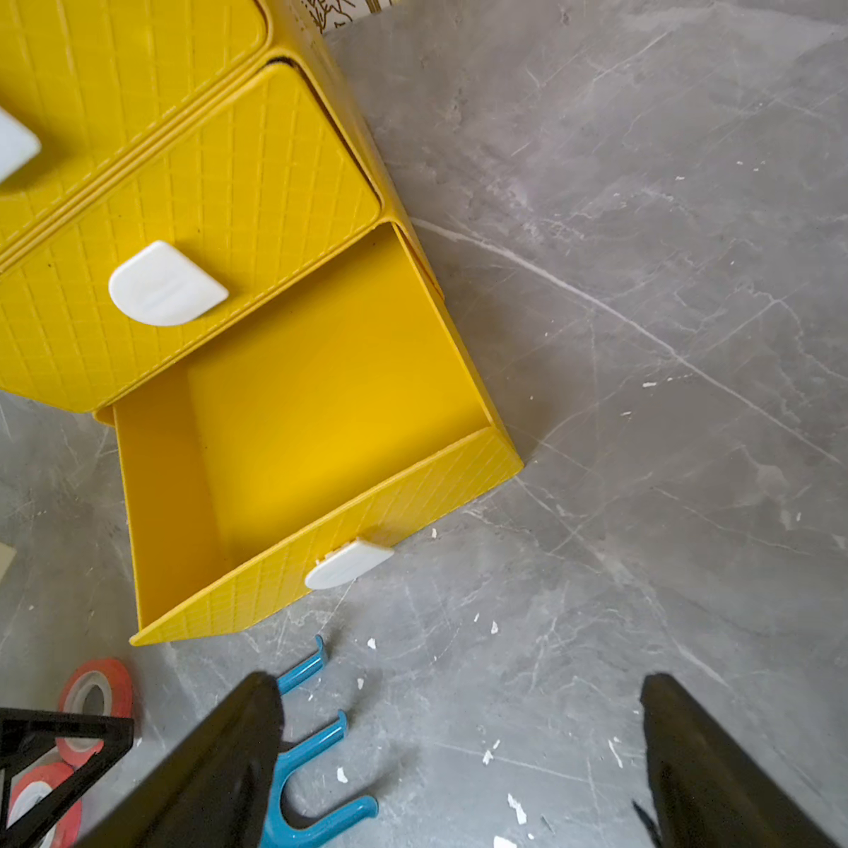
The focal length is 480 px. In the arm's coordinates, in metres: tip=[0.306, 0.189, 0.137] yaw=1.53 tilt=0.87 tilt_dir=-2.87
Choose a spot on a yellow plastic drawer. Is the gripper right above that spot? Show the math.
Yellow plastic drawer: pixel (254, 192)
Spot straight below the gripper: (554, 656)
Error right in the picture ≈ -0.089 m
Error up in the picture ≈ 0.160 m
Picture right, in the arm's axes = (cos(yaw), sin(yaw)) = (cos(1.53), sin(1.53)) = (0.041, 0.999)
Picture up, in the arm's axes = (-sin(yaw), cos(yaw)) = (-0.999, 0.041)
Move = error right × picture right + error up × picture up = -0.089 × (0.041, 0.999) + 0.160 × (-0.999, 0.041) = (-0.163, -0.082) m
Target = tip + move = (0.306, 0.189) + (-0.163, -0.082) = (0.143, 0.107) m
Length of the move = √((-0.163)² + (-0.082)²) = 0.182 m
Lined up (within 0.02 m)? 0.182 ≥ 0.02, so no
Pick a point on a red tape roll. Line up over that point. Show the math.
Red tape roll: pixel (99, 675)
Spot straight below the gripper: (554, 656)
Error right in the picture ≈ -0.272 m
Error up in the picture ≈ -0.019 m
Picture right, in the arm's axes = (cos(yaw), sin(yaw)) = (cos(1.53), sin(1.53)) = (0.041, 0.999)
Picture up, in the arm's axes = (-sin(yaw), cos(yaw)) = (-0.999, 0.041)
Move = error right × picture right + error up × picture up = -0.272 × (0.041, 0.999) + (-0.019) × (-0.999, 0.041) = (0.008, -0.273) m
Target = tip + move = (0.306, 0.189) + (0.008, -0.273) = (0.314, -0.084) m
Length of the move = √(0.008² + (-0.273)²) = 0.273 m
Lined up already (within 0.02 m)? 0.273 ≥ 0.02, so no
